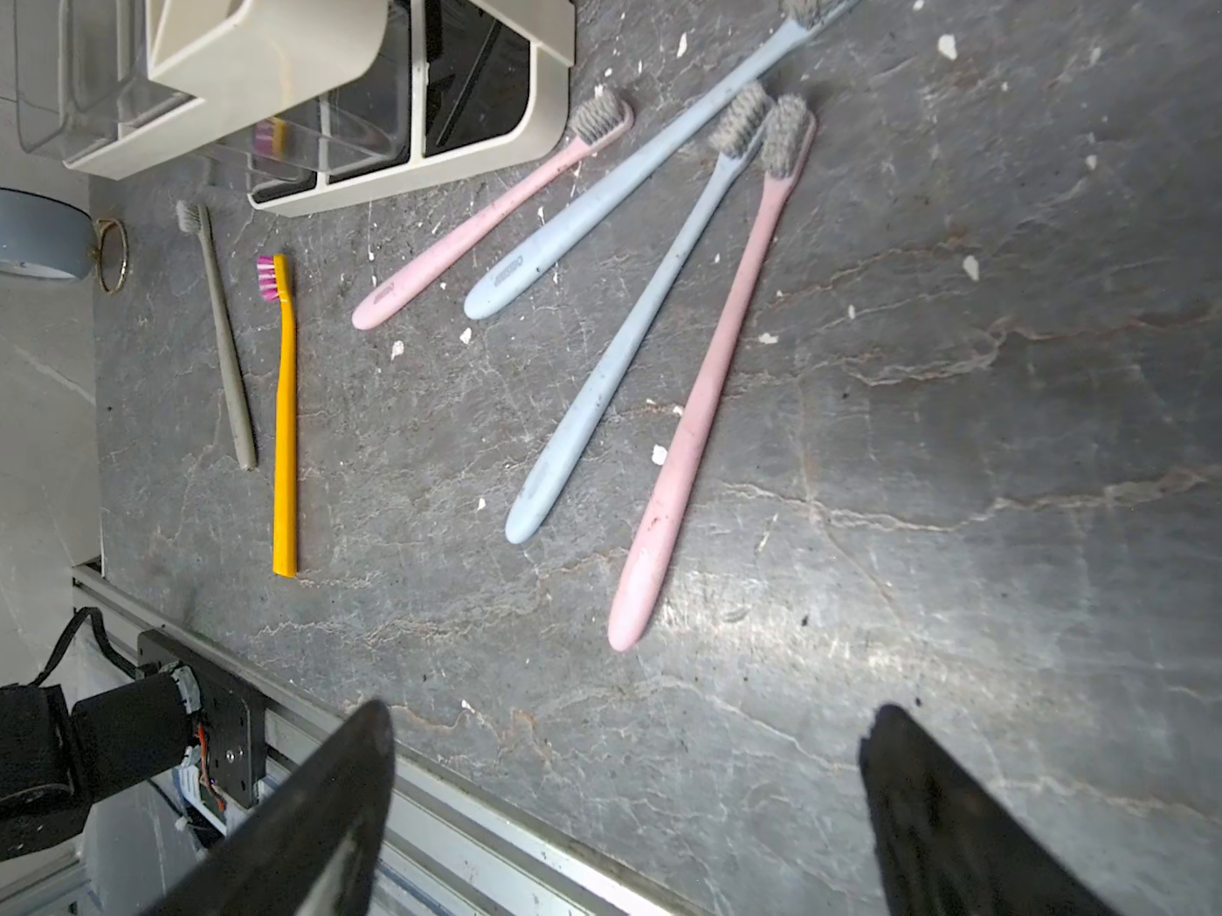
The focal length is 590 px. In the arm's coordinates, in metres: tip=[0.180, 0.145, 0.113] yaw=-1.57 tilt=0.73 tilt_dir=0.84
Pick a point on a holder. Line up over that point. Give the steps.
Holder: pixel (375, 32)
Spot straight below the gripper: (830, 570)
Error right in the image: about -0.104 m
Error up in the image: about 0.145 m
Image right, in the arm's axes = (cos(yaw), sin(yaw)) = (cos(-1.57), sin(-1.57)) = (0.001, -1.000)
Image up, in the arm's axes = (-sin(yaw), cos(yaw)) = (1.000, 0.001)
Move = error right * image right + error up * image up = -0.104 * (0.001, -1.000) + 0.145 * (1.000, 0.001) = (0.145, 0.104) m
Target = tip + move = (0.180, 0.145) + (0.145, 0.104) = (0.325, 0.249) m
Length of the move = sqrt(0.145^2 + 0.104^2) = 0.178 m
Lined up already (within 0.02 m)? 0.178 >= 0.02, so no
